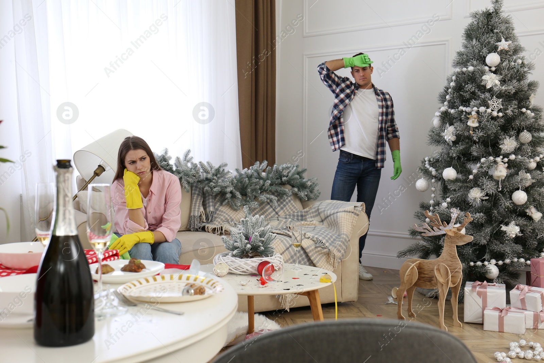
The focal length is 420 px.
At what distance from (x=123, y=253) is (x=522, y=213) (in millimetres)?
2260

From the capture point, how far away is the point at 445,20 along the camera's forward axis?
3322mm

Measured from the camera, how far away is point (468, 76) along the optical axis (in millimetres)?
2559

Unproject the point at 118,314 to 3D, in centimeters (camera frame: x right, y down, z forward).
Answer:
(-28, 25, 77)

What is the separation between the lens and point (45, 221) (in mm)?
800

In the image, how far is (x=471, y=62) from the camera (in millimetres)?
2541

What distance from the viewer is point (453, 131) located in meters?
2.57

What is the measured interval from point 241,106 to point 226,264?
224 cm

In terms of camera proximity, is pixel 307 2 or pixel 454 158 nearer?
pixel 454 158

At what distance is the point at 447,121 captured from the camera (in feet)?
8.73

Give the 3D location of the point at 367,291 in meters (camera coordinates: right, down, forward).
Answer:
(0.65, 0.75, 2.83)

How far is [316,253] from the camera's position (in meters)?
2.32

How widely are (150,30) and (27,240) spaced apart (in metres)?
1.57

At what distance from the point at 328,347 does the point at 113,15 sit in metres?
2.76

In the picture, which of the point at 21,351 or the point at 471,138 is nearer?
the point at 21,351

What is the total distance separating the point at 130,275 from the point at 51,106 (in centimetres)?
170

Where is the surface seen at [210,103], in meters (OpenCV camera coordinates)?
(-0.49, -0.63, 3.34)

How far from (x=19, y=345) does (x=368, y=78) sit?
2.95m

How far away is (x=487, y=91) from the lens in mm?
2498

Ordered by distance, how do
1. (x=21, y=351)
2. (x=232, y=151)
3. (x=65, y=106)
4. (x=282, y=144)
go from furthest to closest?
(x=282, y=144) → (x=232, y=151) → (x=65, y=106) → (x=21, y=351)

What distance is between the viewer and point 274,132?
4.02m

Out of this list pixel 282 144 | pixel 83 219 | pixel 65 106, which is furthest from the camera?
pixel 282 144

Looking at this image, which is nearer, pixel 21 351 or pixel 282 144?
pixel 21 351
